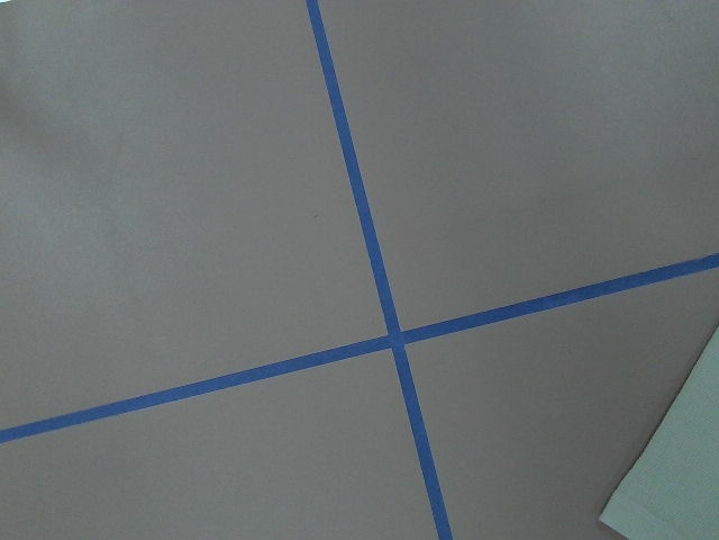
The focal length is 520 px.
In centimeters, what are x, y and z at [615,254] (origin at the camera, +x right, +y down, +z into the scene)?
(19.4, -1.4, 39.7)

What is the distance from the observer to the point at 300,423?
0.40 m

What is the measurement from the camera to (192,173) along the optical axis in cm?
44.3

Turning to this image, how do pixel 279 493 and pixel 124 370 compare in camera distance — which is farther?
pixel 124 370

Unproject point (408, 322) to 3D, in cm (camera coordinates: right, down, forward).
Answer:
(3.7, 3.8, 40.6)

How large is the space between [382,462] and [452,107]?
28.6cm

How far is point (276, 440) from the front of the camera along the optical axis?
40.3 cm

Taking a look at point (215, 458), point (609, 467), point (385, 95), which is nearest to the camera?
point (609, 467)

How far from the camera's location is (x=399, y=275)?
0.41 meters

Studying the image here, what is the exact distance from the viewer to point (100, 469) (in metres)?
0.41

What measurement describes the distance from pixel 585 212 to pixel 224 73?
0.32m

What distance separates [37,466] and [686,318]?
1.697 ft

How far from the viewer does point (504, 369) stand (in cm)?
39.3

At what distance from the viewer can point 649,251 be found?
1.295ft

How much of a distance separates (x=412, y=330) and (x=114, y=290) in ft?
0.82

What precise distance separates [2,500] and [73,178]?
0.889 feet

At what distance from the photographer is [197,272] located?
430mm

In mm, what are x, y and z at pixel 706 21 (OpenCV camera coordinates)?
(279, -202, 417)

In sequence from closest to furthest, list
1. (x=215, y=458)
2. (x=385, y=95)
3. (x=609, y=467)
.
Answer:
(x=609, y=467), (x=215, y=458), (x=385, y=95)

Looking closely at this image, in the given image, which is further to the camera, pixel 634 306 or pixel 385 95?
pixel 385 95

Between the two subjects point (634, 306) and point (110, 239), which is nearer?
point (634, 306)

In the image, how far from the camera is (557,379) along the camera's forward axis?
0.39 meters

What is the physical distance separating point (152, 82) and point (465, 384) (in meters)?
0.37
